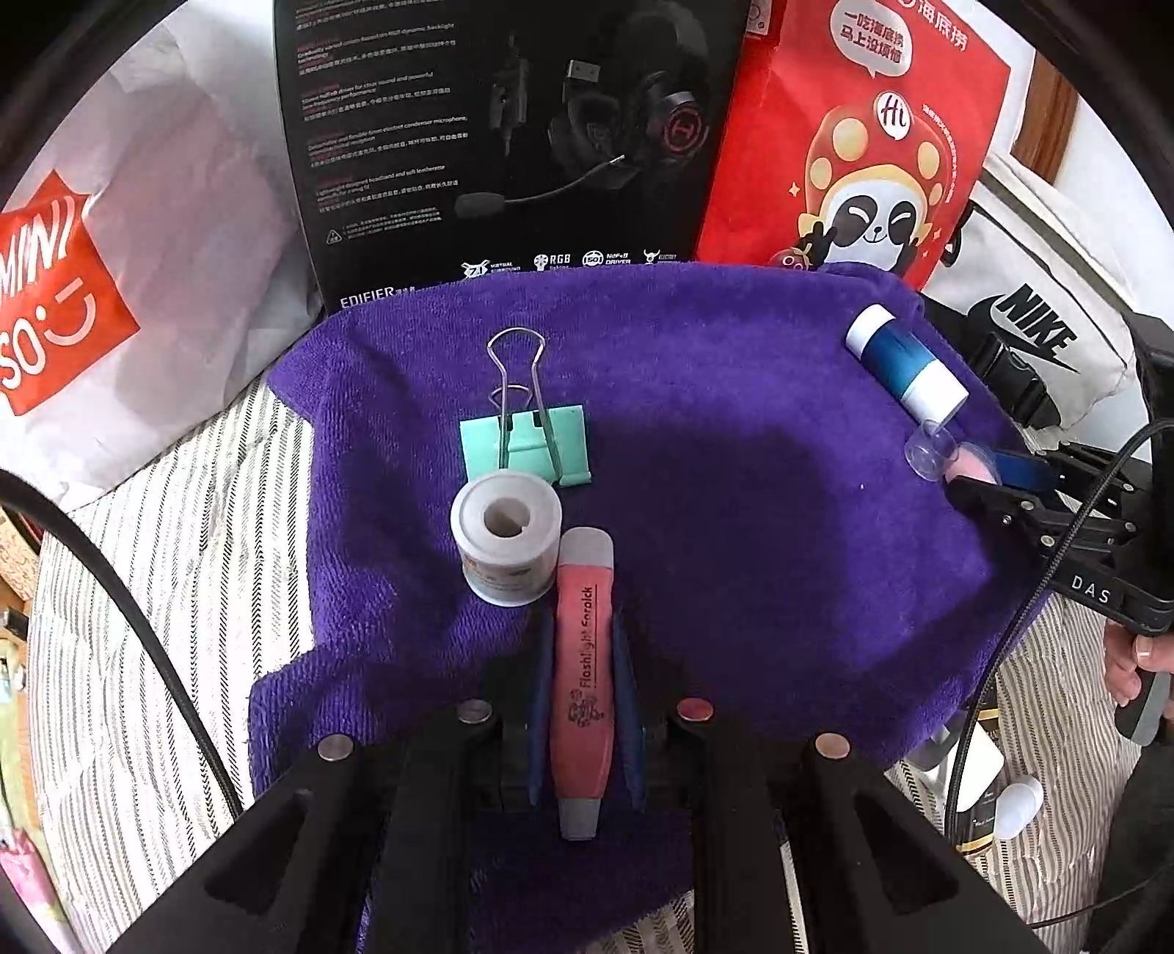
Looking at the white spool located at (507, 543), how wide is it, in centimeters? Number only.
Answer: 2.6
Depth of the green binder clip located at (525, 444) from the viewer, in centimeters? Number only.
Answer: 14.3
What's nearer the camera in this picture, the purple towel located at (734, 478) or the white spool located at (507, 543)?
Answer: white spool
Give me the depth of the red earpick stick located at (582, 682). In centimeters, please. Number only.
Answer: 10.7
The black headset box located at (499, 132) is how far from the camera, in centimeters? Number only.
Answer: 14.1
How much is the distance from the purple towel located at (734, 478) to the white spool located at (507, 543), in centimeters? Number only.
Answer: 9.5
